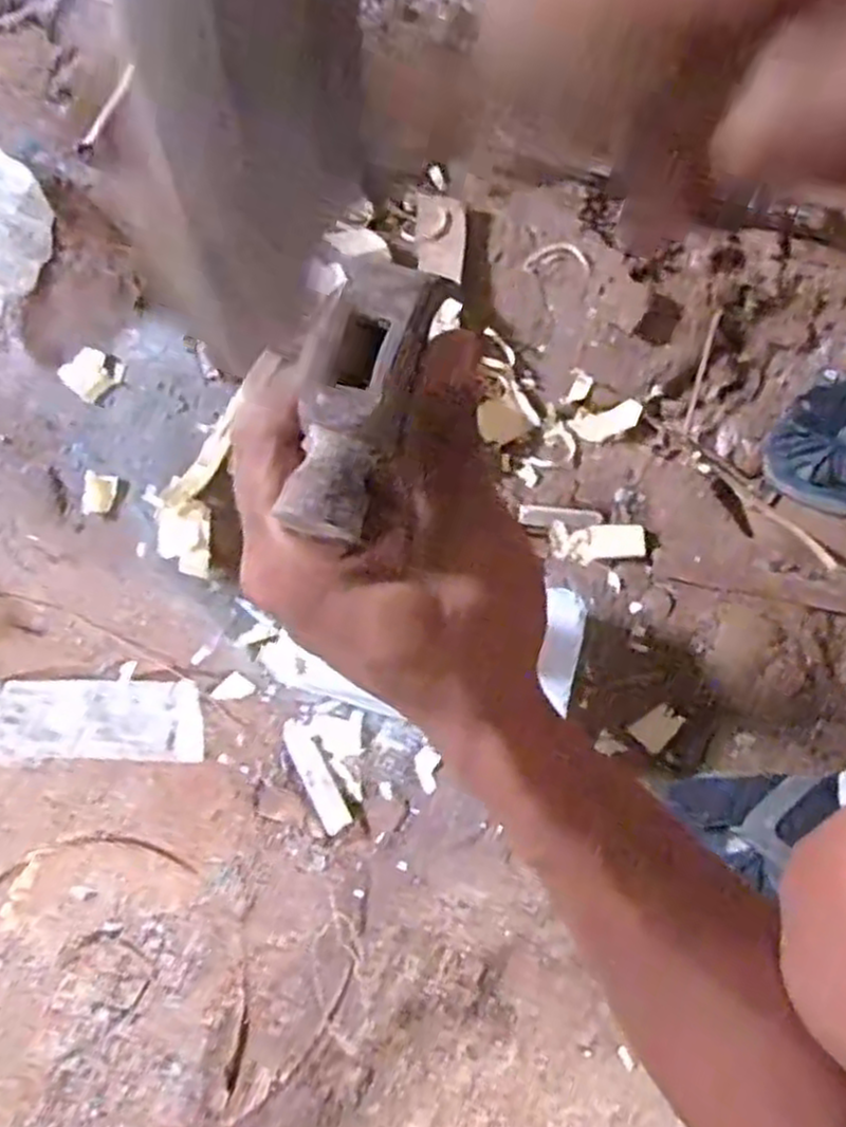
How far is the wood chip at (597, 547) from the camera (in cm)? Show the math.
Edge pixels: (549, 544), (647, 545)
Physical size ≈ 8.1 cm
Apparent size = √((647 − 549)² + (545 − 544)²) = 98 px
Focal length ≈ 780 px
Distance = focal length × physical size / apparent size = 780 × 8.1 / 98 = 64.5 cm
